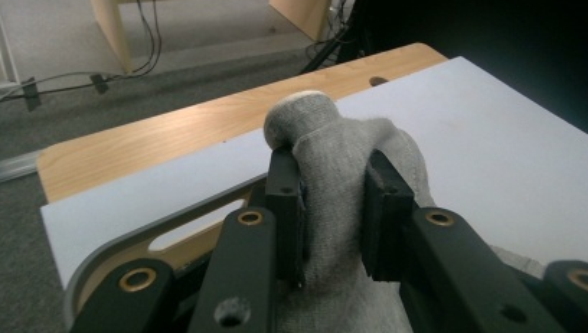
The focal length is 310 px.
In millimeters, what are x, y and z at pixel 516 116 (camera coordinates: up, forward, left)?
(94, 579, -414)

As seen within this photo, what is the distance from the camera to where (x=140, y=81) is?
152.2cm

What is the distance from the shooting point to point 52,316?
2.832 ft

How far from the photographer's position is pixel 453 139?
50.1cm

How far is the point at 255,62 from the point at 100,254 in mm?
1720

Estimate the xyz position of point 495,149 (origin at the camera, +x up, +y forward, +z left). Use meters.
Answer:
(0.028, 0.504, -0.324)

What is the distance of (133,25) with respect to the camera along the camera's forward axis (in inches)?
70.59

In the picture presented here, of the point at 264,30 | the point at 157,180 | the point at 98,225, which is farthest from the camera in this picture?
the point at 264,30

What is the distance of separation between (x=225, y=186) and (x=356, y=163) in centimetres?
28.7

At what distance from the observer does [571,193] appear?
0.467 metres

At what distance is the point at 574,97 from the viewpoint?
2.689 ft

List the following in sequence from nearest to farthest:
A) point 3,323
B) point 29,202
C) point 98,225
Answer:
point 98,225 → point 3,323 → point 29,202

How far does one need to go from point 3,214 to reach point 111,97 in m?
0.638

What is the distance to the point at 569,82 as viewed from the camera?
0.822 meters

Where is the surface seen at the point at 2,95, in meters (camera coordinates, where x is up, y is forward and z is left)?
(0.301, 1.317, 1.243)

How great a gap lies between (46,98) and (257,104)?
53.02 inches

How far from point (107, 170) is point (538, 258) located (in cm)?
52.9

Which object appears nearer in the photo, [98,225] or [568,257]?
[98,225]

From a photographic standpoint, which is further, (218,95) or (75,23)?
(75,23)

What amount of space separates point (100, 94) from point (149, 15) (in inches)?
28.27

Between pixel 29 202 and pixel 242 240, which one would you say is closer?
pixel 242 240

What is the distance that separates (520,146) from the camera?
1.712ft

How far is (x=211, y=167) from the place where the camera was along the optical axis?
37.6cm
